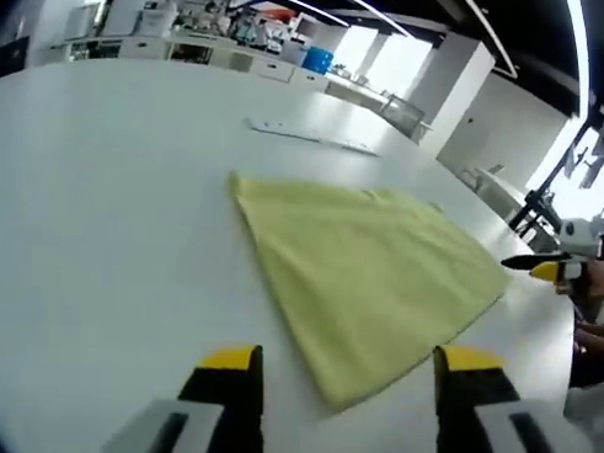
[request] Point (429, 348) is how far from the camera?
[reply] Point (429, 348) sits 17.0cm from the camera.
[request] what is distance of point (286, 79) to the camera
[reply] Seen from the camera, point (286, 79) lies at a depth of 213.4cm.
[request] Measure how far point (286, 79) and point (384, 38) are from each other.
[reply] As the crow flies, point (286, 79) to point (384, 38) is 500.8cm.
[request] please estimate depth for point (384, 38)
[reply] Point (384, 38) lies at roughly 510.3cm from the camera.
